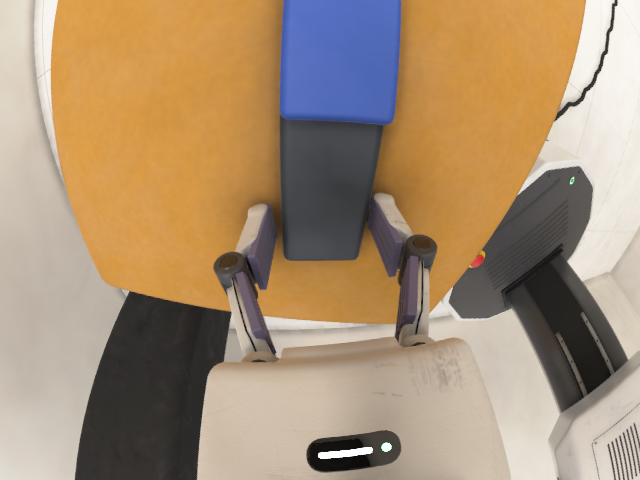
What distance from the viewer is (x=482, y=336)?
0.97 meters

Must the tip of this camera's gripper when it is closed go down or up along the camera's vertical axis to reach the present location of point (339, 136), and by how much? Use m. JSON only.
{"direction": "up", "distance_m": 0.040}

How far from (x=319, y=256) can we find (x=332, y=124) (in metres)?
0.08

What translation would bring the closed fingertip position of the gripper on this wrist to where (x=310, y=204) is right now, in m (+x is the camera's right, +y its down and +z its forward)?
(-0.006, -0.011, -0.008)

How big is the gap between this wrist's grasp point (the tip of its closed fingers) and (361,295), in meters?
0.09

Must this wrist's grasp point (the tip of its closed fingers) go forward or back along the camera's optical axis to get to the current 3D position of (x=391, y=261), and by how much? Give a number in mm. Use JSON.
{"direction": "back", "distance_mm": 24}

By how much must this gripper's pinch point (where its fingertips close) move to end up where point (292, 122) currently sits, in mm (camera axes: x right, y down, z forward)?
(-14, -45, -36)

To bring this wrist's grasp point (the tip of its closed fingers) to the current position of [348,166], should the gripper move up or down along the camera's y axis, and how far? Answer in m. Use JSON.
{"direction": "up", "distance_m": 0.029}

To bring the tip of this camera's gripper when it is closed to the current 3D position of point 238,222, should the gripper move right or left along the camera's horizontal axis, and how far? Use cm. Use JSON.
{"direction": "left", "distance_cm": 5.1}

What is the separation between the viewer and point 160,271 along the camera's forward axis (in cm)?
16.7

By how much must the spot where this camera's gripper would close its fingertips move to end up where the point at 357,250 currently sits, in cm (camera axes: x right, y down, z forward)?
(2.2, 1.4, 1.7)

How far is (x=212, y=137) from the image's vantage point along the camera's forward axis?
109mm

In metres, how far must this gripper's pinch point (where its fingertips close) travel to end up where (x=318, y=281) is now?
0.06

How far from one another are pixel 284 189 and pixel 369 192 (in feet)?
0.15

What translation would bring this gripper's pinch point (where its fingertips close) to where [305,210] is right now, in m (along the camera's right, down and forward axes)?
(-0.009, -0.008, -0.005)

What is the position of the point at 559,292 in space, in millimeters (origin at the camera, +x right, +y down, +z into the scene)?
(618, 135, 401)

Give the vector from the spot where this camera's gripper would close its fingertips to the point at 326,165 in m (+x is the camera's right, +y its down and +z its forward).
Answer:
(0.002, -0.029, -0.021)

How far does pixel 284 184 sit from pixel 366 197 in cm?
4.4

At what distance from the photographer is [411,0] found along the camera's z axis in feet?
0.23

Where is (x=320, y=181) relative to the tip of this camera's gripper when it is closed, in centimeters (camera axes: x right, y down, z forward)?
(-0.1, -2.2, -1.6)
